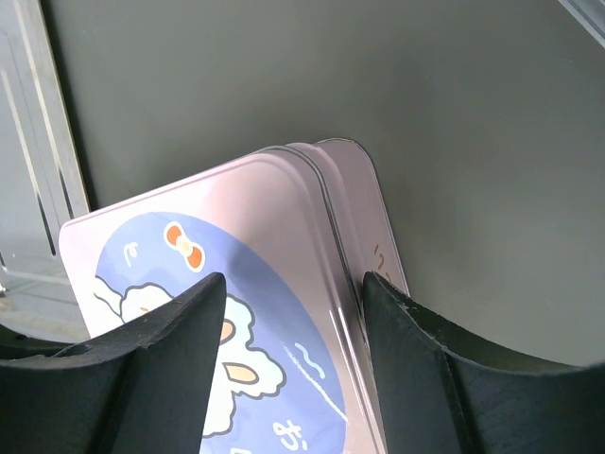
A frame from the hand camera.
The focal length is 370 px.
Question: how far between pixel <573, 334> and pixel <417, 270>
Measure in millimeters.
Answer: about 73 mm

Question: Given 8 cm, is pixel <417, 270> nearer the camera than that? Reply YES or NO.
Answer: NO

